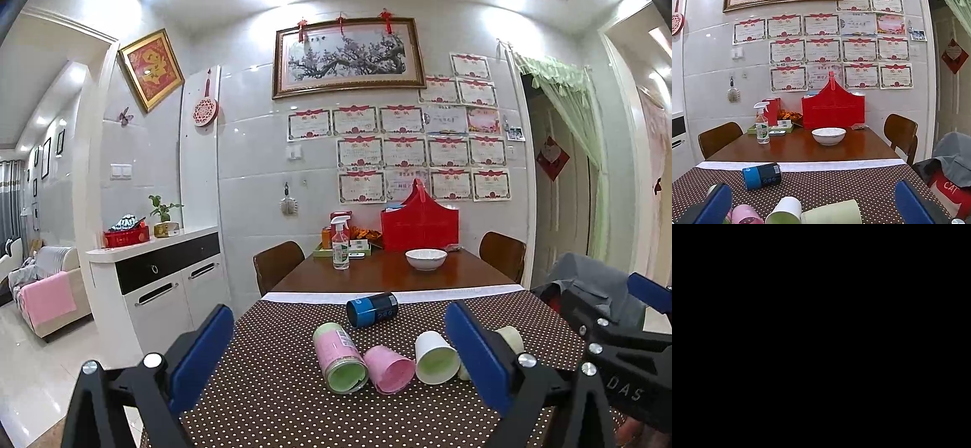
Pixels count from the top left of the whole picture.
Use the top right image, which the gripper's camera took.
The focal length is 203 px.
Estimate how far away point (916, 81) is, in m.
1.445
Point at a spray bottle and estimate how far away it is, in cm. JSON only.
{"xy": [761, 127], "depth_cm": 103.2}
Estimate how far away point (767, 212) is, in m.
0.447
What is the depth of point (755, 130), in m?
1.277
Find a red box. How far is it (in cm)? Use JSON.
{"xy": [832, 111], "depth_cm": 132.1}
